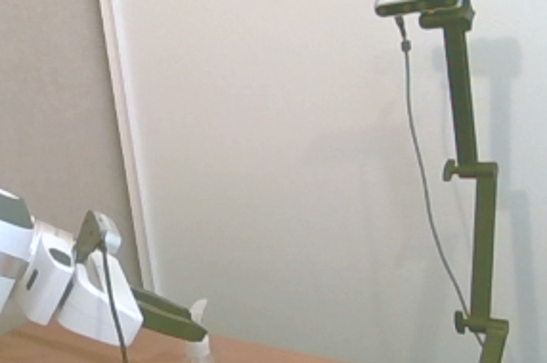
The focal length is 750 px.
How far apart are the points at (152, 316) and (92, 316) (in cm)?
10.5
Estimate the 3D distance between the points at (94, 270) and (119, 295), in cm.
5.8
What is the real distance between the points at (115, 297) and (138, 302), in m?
0.052
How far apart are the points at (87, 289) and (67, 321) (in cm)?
3.7
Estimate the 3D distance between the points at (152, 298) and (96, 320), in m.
0.132
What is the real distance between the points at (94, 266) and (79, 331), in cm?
11.9
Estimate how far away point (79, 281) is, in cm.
72.3
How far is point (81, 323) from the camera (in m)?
0.720
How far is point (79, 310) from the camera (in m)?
0.718
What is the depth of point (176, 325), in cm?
82.4
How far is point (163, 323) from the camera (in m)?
0.817
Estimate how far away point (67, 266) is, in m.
0.725
